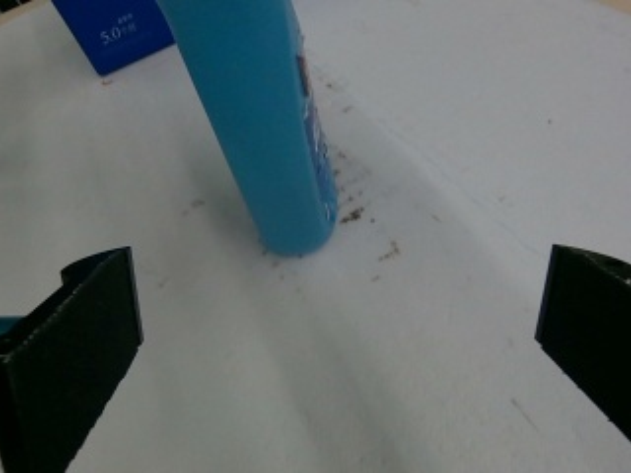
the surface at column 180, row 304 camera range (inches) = 9.4
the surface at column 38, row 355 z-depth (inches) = 2.4
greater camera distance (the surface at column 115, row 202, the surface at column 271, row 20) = surface at column 115, row 202
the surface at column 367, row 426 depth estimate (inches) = 7.6
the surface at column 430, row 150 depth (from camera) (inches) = 10.9
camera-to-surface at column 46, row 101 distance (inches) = 14.7
